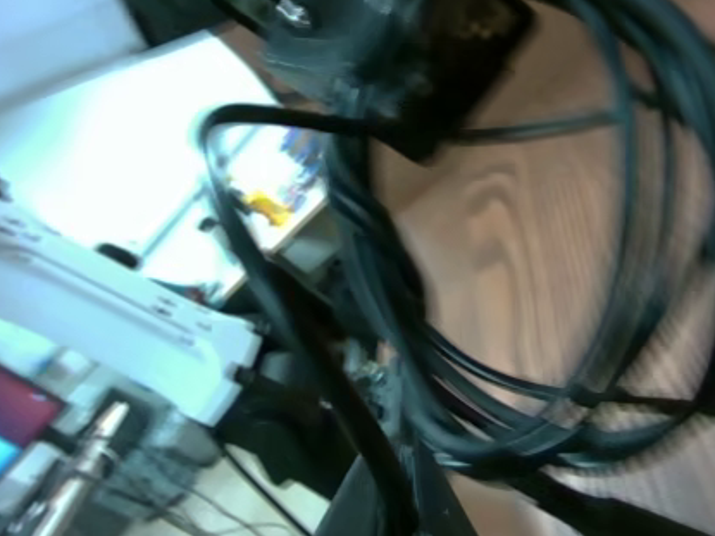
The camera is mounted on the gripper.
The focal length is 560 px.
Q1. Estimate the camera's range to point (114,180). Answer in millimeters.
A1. approximately 2612 mm

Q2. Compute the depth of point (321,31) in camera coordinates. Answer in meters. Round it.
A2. approximately 0.16 m

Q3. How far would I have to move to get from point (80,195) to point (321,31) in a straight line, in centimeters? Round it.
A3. approximately 279 cm

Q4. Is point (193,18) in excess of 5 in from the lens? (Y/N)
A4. Y

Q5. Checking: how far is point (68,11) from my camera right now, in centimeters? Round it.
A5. approximately 26 cm

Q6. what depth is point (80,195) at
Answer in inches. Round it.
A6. approximately 104 in

